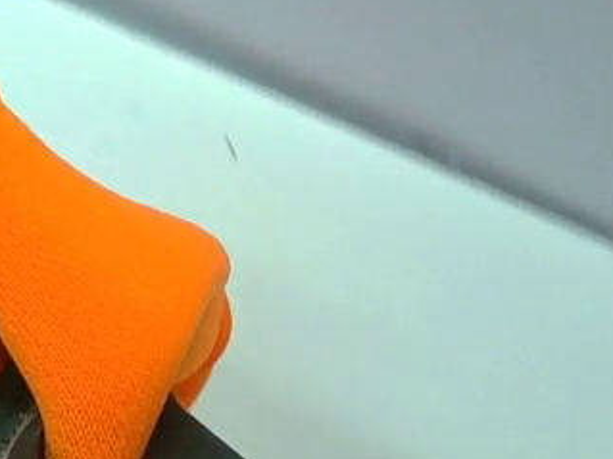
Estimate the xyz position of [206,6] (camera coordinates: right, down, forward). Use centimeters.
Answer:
(-8.5, -18.7, 69.9)

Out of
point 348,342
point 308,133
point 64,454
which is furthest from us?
point 308,133

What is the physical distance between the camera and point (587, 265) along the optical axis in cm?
69.5

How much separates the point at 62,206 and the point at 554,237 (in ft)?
2.07

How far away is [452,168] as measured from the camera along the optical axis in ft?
2.37

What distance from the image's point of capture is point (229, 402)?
55.9cm

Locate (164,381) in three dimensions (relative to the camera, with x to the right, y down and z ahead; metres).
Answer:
(-0.018, 0.019, 0.104)

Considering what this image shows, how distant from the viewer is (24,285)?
0.10 metres

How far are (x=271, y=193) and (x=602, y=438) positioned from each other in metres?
0.28

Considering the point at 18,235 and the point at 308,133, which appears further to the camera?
the point at 308,133

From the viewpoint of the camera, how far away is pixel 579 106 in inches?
25.25

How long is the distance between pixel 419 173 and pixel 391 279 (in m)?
0.11

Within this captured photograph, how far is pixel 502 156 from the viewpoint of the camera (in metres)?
0.70

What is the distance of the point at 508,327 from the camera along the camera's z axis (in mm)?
647

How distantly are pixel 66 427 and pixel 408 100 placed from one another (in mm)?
621

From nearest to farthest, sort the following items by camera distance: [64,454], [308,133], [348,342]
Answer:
[64,454], [348,342], [308,133]

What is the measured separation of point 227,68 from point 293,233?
0.17 metres

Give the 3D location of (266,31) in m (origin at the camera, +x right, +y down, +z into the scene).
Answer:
(-0.035, -0.162, 0.697)

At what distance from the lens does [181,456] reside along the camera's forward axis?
0.09 m

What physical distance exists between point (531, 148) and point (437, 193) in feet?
0.24

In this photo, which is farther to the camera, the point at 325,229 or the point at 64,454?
the point at 325,229

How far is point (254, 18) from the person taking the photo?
0.69m
